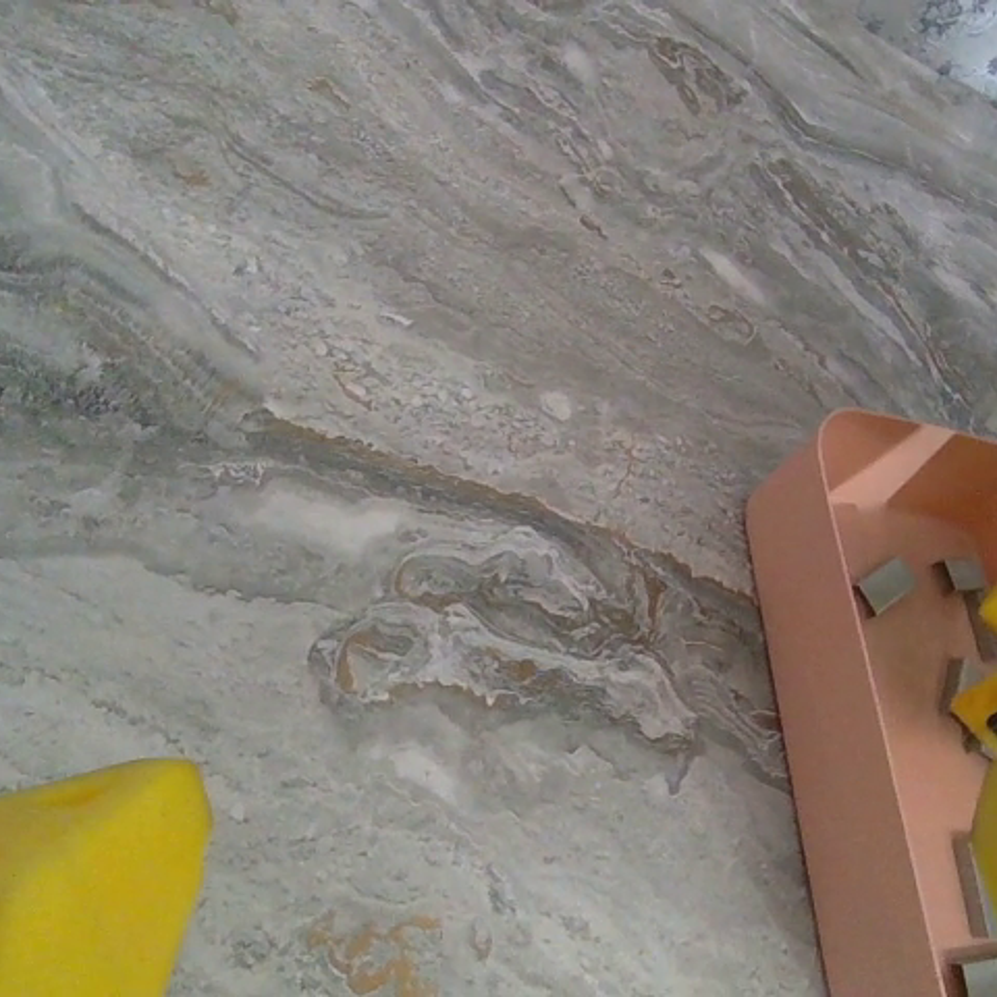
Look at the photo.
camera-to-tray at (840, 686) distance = 214 millimeters.
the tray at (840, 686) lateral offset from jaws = Right 66 millimeters.
